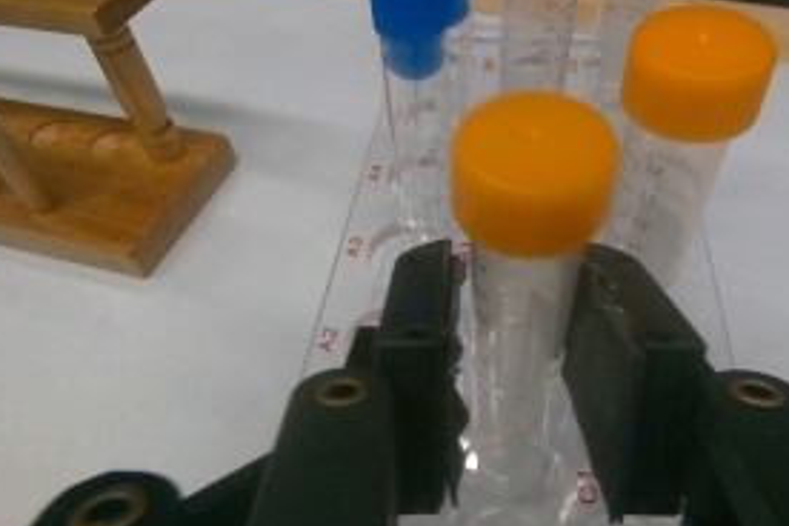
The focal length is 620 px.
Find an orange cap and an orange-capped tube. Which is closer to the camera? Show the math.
Orange cap: pixel (533, 147), depth ≈ 6.3 cm
Orange-capped tube: pixel (701, 50), depth ≈ 8.7 cm
Compare the depths: 6.3 < 8.7
Closer: orange cap
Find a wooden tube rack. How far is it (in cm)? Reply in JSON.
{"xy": [75, 184], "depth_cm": 23.7}
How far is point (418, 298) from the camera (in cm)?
8.2
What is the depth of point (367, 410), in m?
0.07
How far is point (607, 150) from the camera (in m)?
0.06
